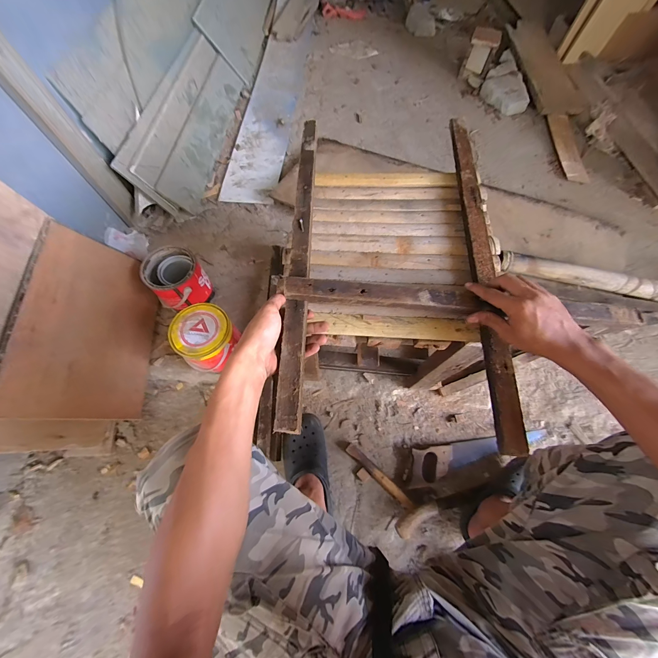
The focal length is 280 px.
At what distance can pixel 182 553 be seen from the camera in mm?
246

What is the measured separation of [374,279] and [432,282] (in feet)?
0.33

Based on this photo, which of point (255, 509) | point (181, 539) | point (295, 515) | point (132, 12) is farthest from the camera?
point (132, 12)

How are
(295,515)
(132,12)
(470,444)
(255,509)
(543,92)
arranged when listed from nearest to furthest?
1. (255,509)
2. (295,515)
3. (470,444)
4. (132,12)
5. (543,92)

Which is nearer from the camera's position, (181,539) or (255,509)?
(181,539)

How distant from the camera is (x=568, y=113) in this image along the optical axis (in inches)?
48.07

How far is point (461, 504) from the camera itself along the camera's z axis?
0.72 m

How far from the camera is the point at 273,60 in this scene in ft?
4.84

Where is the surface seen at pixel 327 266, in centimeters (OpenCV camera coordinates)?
(-0.2, -11.2, 50.3)

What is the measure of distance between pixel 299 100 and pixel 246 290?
3.437 ft

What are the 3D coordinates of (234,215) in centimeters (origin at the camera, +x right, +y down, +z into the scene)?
(-36.0, -43.3, 107.0)

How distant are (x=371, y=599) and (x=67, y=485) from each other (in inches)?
32.29

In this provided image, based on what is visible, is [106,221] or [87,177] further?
[106,221]

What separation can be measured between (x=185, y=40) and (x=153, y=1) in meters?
0.15

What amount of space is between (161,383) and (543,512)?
93.0 cm

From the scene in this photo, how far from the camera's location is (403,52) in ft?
4.86

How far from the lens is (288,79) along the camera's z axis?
141.0 centimetres

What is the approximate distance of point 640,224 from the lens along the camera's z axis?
1.03 meters

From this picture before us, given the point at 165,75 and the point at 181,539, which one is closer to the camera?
the point at 181,539

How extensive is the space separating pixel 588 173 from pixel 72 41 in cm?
181.4

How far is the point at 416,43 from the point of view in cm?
152.6

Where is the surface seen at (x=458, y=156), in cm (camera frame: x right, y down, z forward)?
(26.0, -34.7, 56.4)

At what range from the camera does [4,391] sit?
1.870 ft
